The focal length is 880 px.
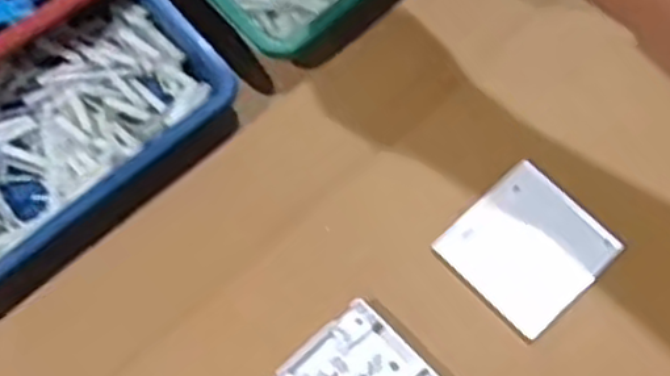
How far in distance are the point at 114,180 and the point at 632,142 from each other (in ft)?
1.112

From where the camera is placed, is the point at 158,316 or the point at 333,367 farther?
the point at 158,316

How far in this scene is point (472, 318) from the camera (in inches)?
20.94

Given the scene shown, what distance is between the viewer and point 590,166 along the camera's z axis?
0.569 metres

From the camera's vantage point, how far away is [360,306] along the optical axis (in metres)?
0.532

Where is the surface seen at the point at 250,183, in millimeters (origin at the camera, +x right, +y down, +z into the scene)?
(-54, -3, 605)

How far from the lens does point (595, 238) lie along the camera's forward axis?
534 mm

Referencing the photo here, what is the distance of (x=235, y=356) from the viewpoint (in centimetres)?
57.7

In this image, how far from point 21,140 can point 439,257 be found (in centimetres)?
27.2

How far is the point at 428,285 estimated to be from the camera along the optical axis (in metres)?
0.548

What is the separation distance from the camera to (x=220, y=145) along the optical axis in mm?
612

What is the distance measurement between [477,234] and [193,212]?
19.2 cm

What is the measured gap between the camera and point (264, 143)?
0.607m

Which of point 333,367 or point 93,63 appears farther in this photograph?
point 93,63

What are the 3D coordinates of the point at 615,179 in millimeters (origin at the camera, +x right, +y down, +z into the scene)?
(186, -6, 567)

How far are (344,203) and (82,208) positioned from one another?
0.160 m

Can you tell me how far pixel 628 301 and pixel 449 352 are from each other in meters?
0.136

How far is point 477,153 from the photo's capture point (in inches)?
22.52

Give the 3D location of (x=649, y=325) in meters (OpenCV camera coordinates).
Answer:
(0.210, 0.092, 0.563)

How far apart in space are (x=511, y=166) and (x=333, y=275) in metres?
0.135

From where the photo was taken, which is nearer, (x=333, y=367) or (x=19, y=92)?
(x=333, y=367)
